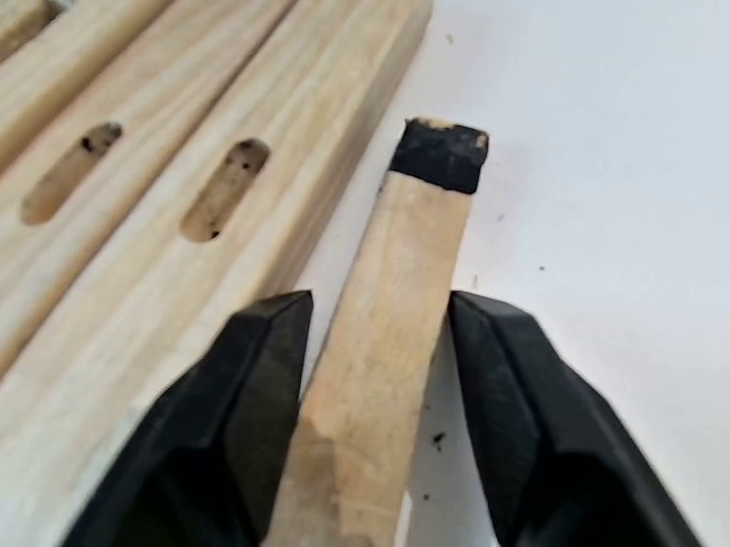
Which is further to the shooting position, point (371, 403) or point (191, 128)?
point (191, 128)

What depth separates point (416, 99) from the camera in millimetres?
139

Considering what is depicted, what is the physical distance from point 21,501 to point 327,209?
0.345 feet

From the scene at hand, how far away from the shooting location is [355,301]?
0.295 ft

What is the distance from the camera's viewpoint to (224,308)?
88 millimetres

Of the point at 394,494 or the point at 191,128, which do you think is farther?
the point at 191,128

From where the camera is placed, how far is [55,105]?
0.378 ft

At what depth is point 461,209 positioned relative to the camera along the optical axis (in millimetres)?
100

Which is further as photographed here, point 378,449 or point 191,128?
point 191,128

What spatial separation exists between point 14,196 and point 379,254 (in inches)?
4.34

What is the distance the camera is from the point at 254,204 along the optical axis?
0.10 m

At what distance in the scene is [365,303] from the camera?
3.54 inches

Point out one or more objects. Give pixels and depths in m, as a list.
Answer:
- thin crossbar [399, 342]: 0.086 m

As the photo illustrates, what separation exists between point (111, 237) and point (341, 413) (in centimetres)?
8.0

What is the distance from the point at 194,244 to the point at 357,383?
5.8 centimetres

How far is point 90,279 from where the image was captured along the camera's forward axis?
0.09m

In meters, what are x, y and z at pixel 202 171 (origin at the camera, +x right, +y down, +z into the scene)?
(-0.050, -0.036, 0.104)

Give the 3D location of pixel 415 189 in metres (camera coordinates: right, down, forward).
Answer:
(0.014, -0.030, 0.103)
